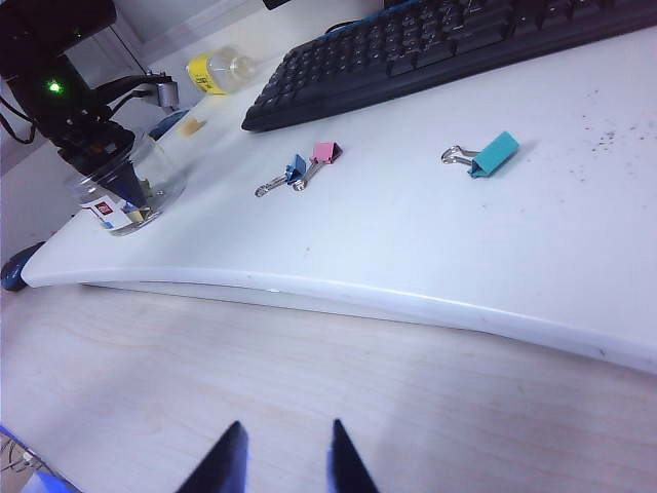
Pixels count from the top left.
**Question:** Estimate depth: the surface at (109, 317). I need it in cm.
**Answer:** ~49.8 cm

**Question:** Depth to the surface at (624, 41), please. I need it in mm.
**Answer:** ~294 mm

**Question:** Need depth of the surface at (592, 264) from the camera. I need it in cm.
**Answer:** ~19.0 cm

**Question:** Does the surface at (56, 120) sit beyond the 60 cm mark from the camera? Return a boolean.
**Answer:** false

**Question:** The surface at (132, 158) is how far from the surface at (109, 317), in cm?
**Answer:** ~17.3 cm

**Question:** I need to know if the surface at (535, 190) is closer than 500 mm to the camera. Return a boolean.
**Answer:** true

